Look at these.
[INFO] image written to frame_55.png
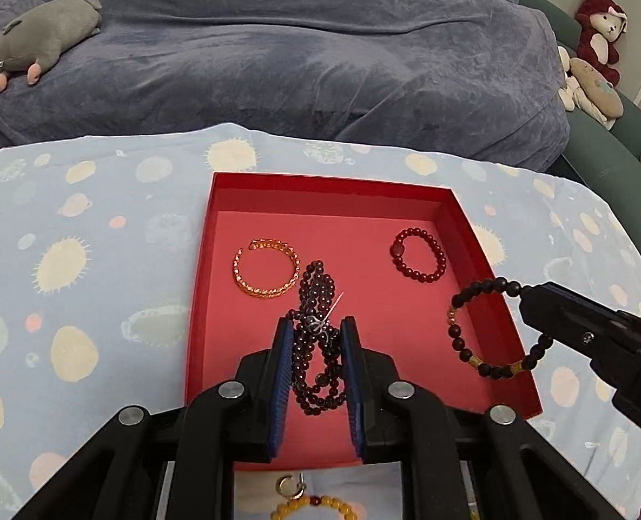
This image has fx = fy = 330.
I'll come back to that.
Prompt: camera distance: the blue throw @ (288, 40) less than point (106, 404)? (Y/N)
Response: N.

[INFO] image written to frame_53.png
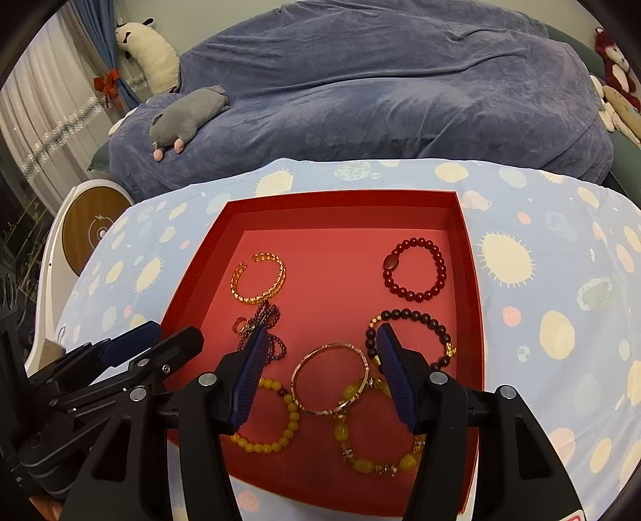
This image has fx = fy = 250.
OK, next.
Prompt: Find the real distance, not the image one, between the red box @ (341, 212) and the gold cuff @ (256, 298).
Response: 11.8 cm.

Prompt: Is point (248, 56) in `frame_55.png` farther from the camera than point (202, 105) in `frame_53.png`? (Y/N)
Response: N.

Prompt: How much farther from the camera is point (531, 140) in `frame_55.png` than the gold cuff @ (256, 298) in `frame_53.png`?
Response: 70.7 cm.

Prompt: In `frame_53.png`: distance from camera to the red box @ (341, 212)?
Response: 24.5 cm.

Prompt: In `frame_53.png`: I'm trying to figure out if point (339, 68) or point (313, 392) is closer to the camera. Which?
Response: Point (313, 392).

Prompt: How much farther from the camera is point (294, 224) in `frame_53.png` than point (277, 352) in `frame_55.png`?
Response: 17.2 cm.

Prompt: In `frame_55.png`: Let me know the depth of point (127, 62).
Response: 63.7 cm.

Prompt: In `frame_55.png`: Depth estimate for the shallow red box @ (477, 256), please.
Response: 28.4 cm.

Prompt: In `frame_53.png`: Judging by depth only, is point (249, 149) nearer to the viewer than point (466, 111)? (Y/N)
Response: N.

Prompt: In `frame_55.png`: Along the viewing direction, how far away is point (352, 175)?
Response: 39.4 cm.

